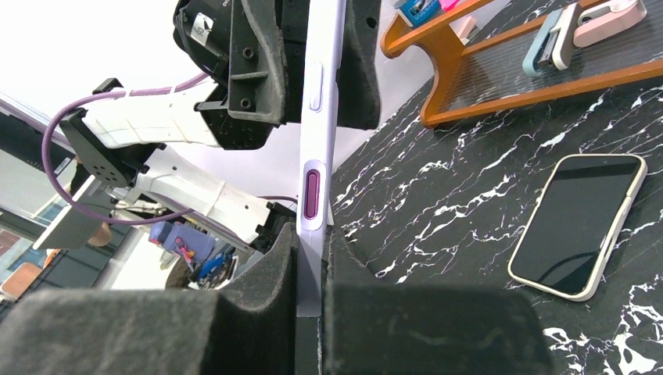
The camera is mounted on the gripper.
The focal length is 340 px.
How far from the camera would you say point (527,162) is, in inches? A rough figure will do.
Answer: Approximately 16 inches
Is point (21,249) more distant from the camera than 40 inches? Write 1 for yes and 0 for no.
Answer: 1
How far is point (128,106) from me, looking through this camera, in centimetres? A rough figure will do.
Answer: Approximately 39 centimetres
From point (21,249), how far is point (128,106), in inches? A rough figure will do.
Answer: Approximately 108 inches
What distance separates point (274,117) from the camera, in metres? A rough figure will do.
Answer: Approximately 0.17 metres
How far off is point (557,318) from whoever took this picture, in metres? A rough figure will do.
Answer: Approximately 0.29 metres
